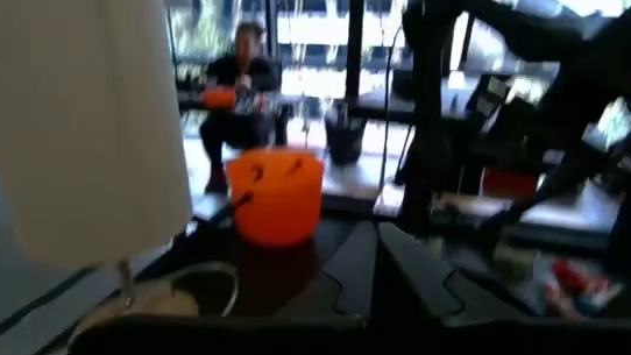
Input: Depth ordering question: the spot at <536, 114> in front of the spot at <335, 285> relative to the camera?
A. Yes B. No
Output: B
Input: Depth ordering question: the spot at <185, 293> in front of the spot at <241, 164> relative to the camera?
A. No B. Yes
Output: B
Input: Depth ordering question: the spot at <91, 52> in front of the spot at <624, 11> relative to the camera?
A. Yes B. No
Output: A
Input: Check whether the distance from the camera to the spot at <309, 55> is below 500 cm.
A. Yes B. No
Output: A
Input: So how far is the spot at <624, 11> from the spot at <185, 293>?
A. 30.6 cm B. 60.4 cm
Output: B
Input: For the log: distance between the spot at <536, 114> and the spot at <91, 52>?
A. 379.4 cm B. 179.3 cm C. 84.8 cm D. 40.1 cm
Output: D
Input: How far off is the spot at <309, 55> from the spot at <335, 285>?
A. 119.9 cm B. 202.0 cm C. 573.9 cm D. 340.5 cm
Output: D
